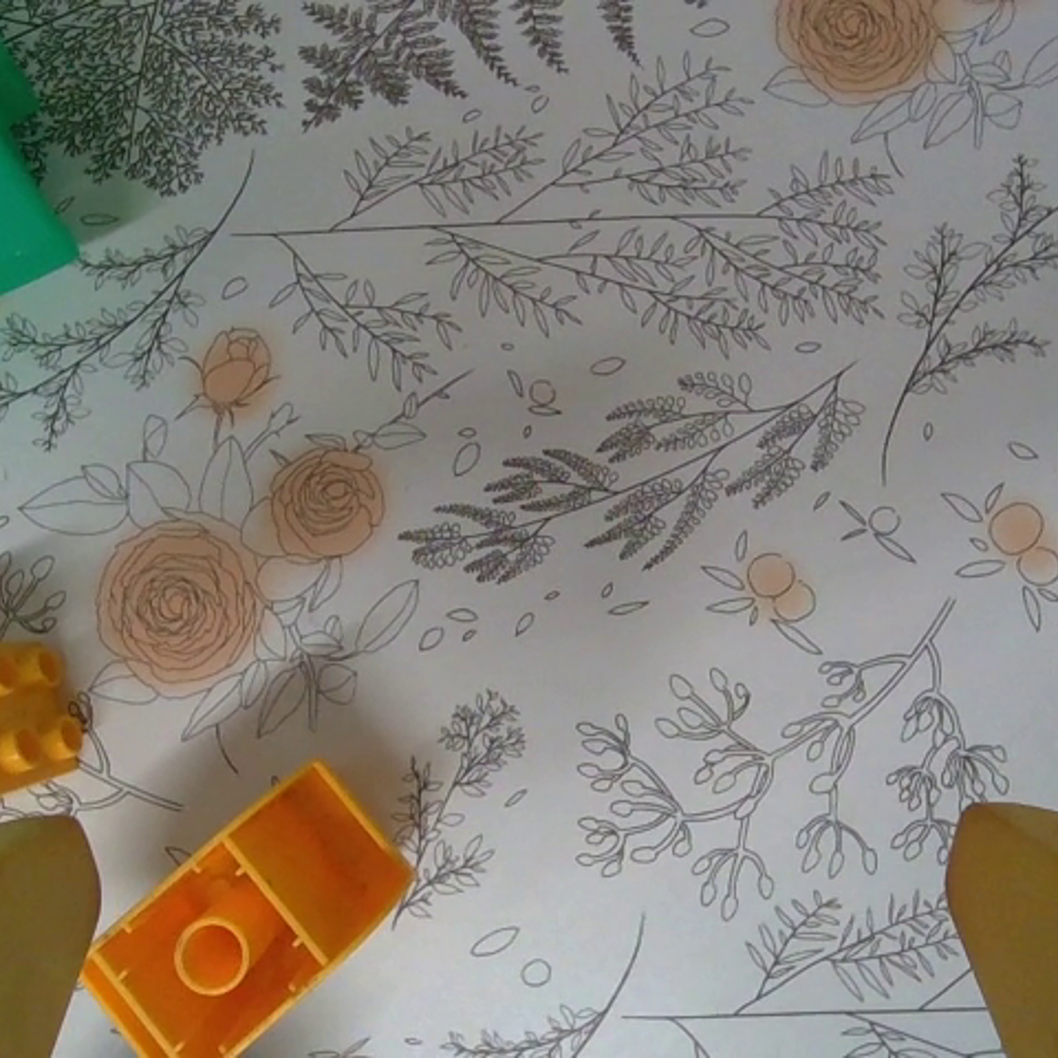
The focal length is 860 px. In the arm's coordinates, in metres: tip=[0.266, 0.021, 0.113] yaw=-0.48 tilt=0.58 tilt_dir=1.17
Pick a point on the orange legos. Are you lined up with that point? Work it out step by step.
Orange legos: pixel (245, 929)
Going straight down, the gripper lands at: (541, 751)
Error right in the image ~ -0.053 m
Error up in the image ~ -0.028 m
Image right, in the arm's axes = (cos(yaw), sin(yaw)) = (cos(-0.48), sin(-0.48)) = (0.887, -0.462)
Image up, in the arm's axes = (-sin(yaw), cos(yaw)) = (0.462, 0.887)
Move = error right * image right + error up * image up = -0.053 * (0.887, -0.462) + (-0.028) * (0.462, 0.887) = (-0.060, 0.000) m
New position = tip + move = (0.266, 0.021) + (-0.060, 0.000) = (0.206, 0.021) m
Length of the move = sqrt((-0.060)**2 + 0.000**2) = 0.060 m
Lined up (within 0.02 m)? 0.060 >= 0.02, so no
